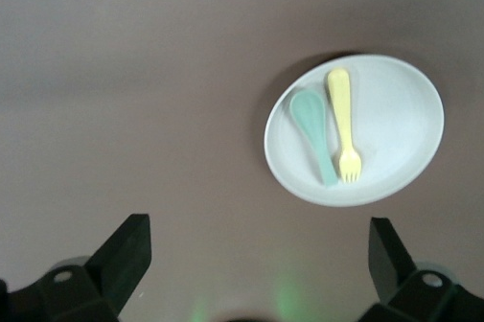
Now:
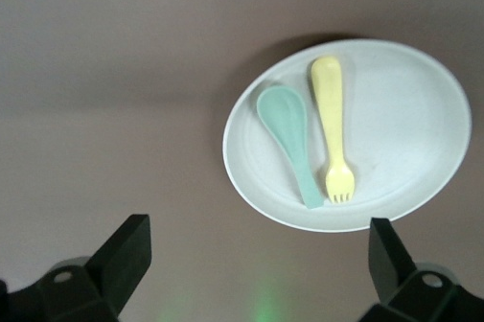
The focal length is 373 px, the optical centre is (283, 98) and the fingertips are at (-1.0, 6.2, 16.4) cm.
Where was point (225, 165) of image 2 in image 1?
[265, 154]
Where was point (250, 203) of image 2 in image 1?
[283, 184]
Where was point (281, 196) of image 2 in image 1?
[305, 178]
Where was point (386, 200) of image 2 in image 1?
[386, 178]
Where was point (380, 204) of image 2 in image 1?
[381, 181]
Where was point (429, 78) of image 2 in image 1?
[412, 80]
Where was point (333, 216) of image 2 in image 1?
[345, 193]
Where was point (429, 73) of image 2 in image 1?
[412, 77]
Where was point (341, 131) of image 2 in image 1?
[350, 124]
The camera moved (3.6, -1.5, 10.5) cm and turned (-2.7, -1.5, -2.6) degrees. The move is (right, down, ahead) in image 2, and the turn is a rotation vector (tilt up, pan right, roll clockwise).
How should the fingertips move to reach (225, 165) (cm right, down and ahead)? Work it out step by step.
In image 1: (265, 154)
Lens distortion: small
Without the rotation = (265, 154) rotated by (2.7, 1.5, 2.6) degrees = (273, 135)
Disparity in x = 273 - 225 = 48 px
Pixels from centre = 273 - 283 = -10 px
Depth = (focal length · move right - pixels from centre · move ahead) / disparity = (373 · 3.6 - (-10) · 10.5) / 48 = (1342.8 - (-105)) / 48 = 1447.8 / 48 = 30.2 cm
Right of the camera = (x - centre x) · depth / focal length = (225 - 283) · 30.2 / 373 = -4.7 cm
Down from the camera = (y - centre y) · depth / focal length = (165 - 98) · 30.2 / 373 = 5.4 cm
Offset = (right, down, depth) - fingertips = (-4.7, 5.4, 30.2) - (-1.0, 6.2, 16.4) = (-3.7, -0.8, 13.8) cm
Between the fingers? no
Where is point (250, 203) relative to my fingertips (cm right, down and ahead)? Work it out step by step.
In image 1: (283, 184)
Lens distortion: small
Without the rotation = (283, 184) rotated by (2.7, 1.5, 2.6) degrees = (289, 166)
Disparity in x = 289 - 250 = 39 px
Pixels from centre = 289 - 283 = 6 px
Depth = (focal length · move right - pixels from centre · move ahead) / disparity = (373 · 3.6 - 6 · 10.5) / 39 = (1342.8 - 63) / 39 = 1279.8 / 39 = 32.8 cm
Right of the camera = (x - centre x) · depth / focal length = (250 - 283) · 32.8 / 373 = -2.9 cm
Down from the camera = (y - centre y) · depth / focal length = (203 - 98) · 32.8 / 373 = 9.2 cm
Offset = (right, down, depth) - fingertips = (-2.9, 9.2, 32.8) - (-1.0, 6.2, 16.4) = (-1.9, 3.0, 16.4) cm
Between the fingers? no
